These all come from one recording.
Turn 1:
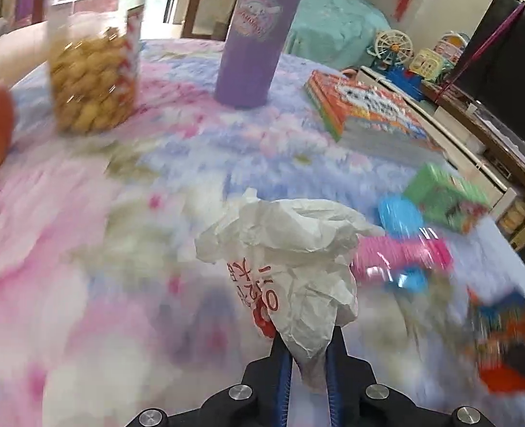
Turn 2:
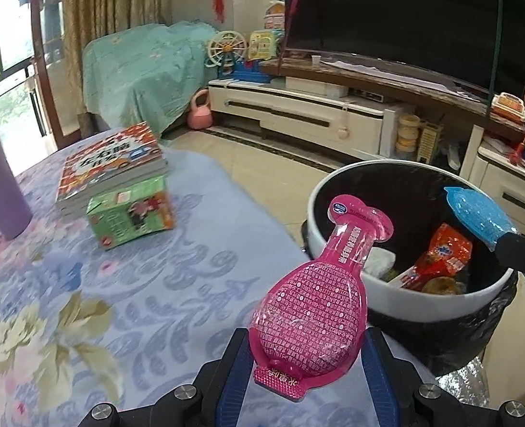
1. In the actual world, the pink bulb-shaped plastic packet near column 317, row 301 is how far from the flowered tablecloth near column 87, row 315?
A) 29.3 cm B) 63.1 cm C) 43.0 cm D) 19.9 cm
D
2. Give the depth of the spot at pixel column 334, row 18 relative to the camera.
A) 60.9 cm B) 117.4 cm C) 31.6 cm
B
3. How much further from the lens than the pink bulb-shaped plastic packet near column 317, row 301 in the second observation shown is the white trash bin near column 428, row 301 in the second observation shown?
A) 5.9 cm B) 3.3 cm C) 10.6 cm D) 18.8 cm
A
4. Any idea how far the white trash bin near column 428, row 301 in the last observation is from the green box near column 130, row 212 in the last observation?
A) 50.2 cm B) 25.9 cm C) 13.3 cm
B
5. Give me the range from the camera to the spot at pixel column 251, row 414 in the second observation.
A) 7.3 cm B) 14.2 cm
B
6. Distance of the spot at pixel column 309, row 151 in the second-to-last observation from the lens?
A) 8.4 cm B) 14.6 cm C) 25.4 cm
C
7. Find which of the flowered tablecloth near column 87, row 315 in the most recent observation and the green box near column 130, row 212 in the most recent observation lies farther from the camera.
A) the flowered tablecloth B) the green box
B
